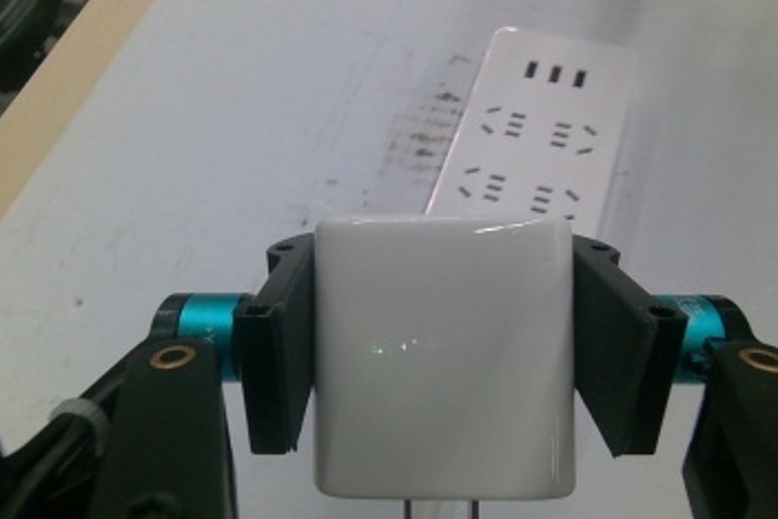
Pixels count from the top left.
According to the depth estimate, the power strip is 26.4 cm from the camera.
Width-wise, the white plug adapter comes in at 4.8 cm.
